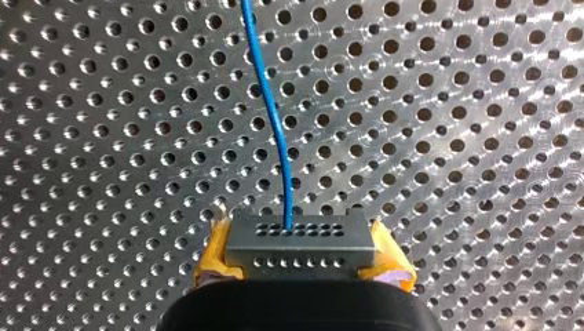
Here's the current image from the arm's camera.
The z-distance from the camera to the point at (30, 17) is 245 mm.
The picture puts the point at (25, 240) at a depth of 293 mm.
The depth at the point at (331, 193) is 268 mm.
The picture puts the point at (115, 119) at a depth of 263 mm.
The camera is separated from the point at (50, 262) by 297 mm.
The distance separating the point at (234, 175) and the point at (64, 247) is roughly 136 mm.
